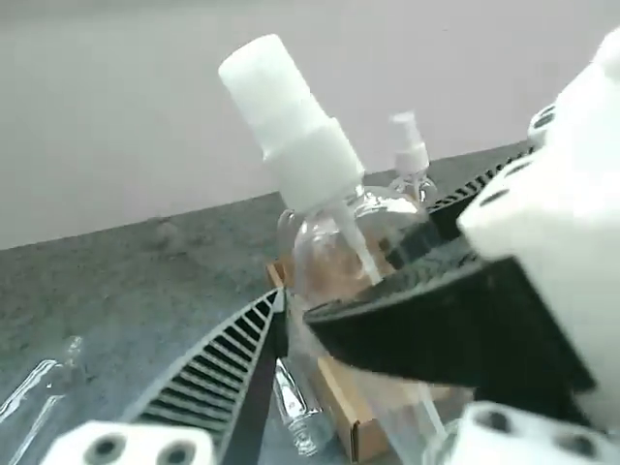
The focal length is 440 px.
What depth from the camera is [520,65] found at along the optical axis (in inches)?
21.09

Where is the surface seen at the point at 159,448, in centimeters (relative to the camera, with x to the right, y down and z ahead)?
(-2.5, 3.5, 7.2)

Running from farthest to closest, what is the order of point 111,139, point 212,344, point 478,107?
point 478,107, point 111,139, point 212,344

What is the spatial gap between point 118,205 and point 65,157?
0.078m

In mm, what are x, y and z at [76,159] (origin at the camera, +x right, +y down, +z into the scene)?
(-259, -81, 488)

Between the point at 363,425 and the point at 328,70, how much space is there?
37.6cm

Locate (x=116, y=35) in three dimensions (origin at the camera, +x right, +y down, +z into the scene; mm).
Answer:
(-188, -192, 429)

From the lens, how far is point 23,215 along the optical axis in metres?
0.512

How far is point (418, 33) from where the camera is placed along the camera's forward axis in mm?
489

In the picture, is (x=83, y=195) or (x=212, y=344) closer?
(x=212, y=344)

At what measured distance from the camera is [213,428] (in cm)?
8.2

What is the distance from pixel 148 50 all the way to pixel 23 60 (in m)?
0.118

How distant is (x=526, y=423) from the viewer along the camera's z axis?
0.242ft

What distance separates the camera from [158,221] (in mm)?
506

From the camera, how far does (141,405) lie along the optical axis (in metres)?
0.085

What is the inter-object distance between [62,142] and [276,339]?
455mm

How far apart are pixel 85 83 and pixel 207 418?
459mm

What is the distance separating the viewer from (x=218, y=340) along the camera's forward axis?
0.108m

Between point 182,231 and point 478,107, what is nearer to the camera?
point 182,231

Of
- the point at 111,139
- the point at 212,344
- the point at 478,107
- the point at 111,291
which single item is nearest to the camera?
the point at 212,344

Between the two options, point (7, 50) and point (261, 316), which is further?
point (7, 50)

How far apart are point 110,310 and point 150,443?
0.356m

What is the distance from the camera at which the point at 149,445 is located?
7.2 cm
